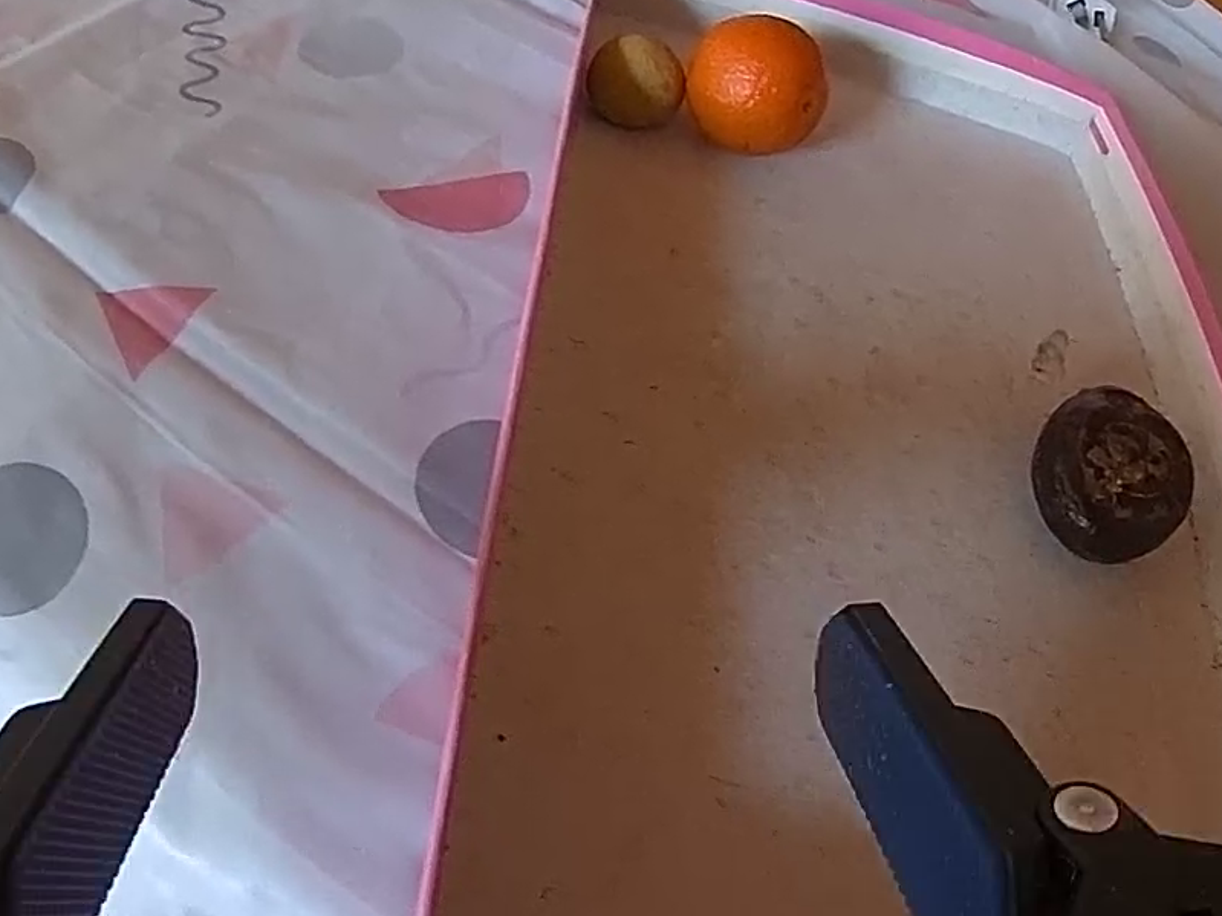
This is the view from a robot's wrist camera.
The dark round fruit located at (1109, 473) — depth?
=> It's 172 millimetres away.
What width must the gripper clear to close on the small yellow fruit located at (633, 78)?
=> About 26 millimetres.
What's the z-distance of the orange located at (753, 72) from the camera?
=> Close to 225 millimetres.
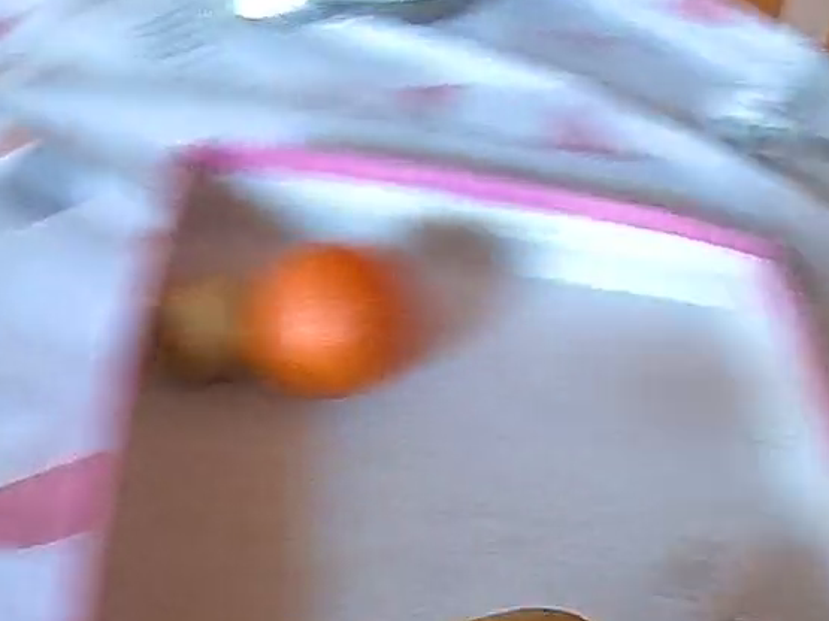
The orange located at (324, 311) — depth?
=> It's 205 millimetres away.
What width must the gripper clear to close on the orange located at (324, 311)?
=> About 39 millimetres.
